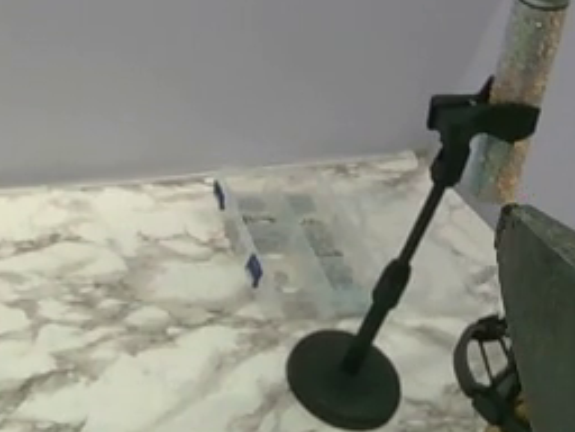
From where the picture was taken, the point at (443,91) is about 46.8 in away.
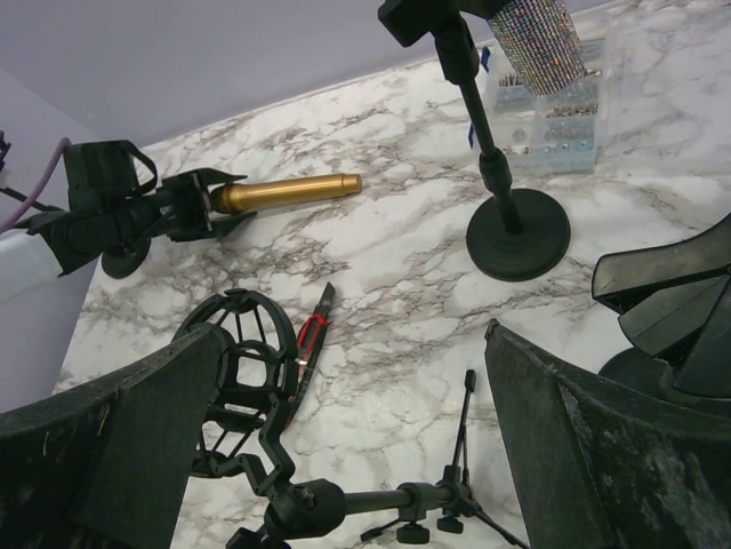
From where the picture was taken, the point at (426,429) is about 18.2 in away.
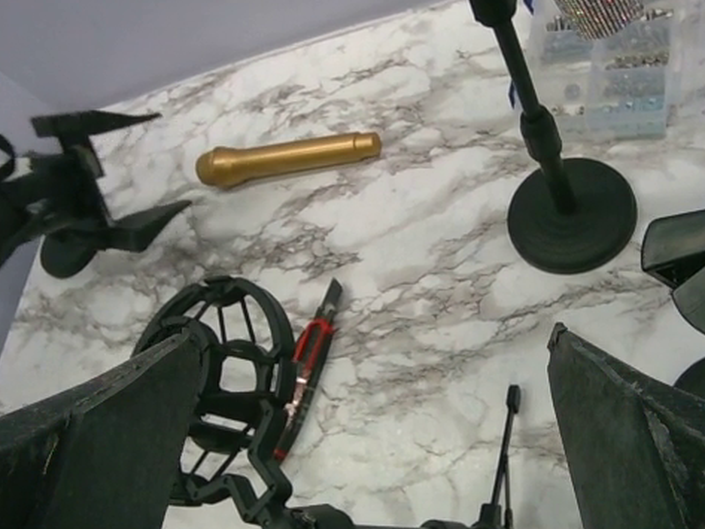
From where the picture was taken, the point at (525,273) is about 19.9 in away.
